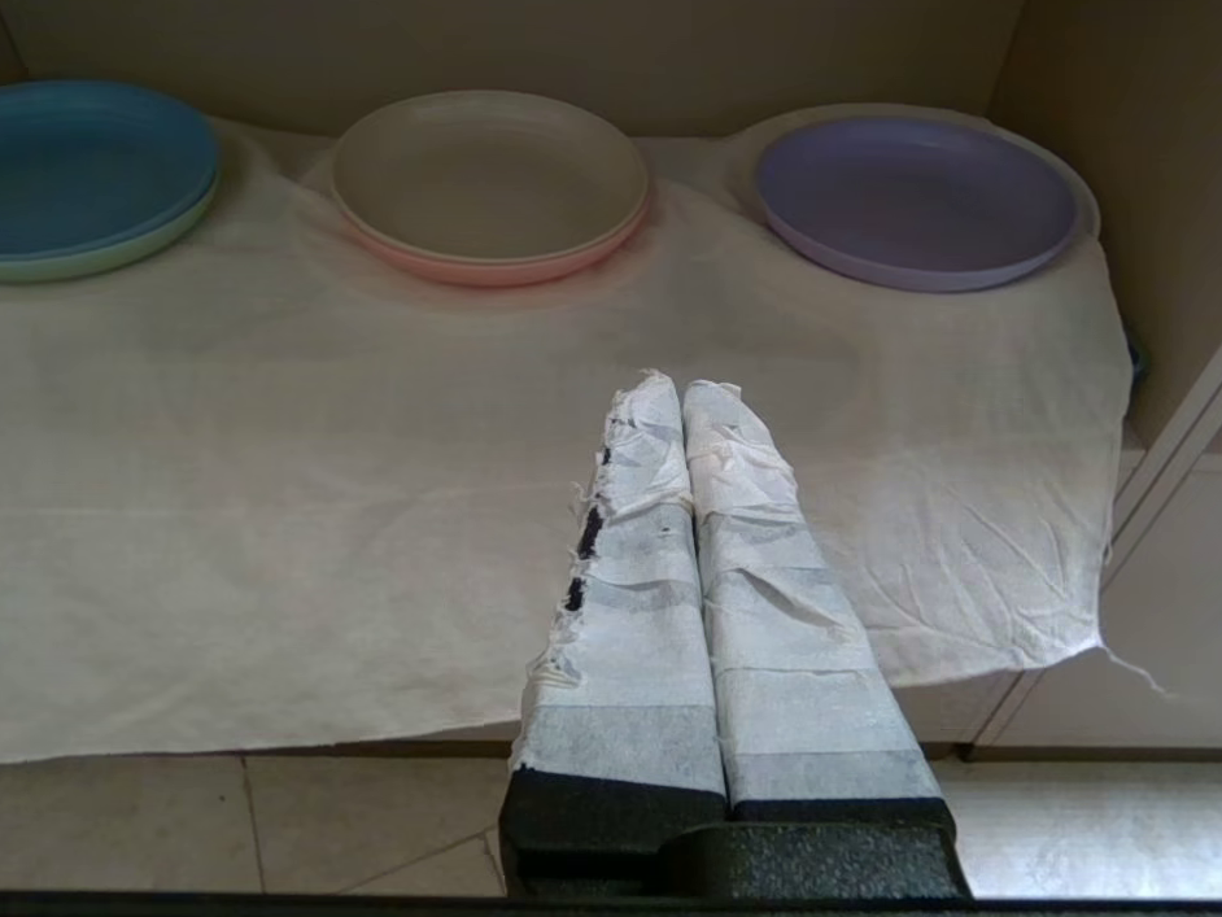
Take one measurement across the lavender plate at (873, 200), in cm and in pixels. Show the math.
Physical span ~ 19.4 cm
Opposite edges: (759, 190), (1075, 219)
Apparent span = sqrt((1075 - 759)**2 + (219 - 190)**2) = 317 px
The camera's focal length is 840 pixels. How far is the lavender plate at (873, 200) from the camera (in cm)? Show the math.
Depth = focal length * physical span / apparent span = 840 * 19.4 / 317 = 51.4 cm
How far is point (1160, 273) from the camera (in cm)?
49.4
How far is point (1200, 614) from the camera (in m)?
0.62
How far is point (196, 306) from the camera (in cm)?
47.7
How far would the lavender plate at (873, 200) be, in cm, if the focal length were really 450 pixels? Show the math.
Depth = focal length * physical span / apparent span = 450 * 19.4 / 317 = 27.5 cm
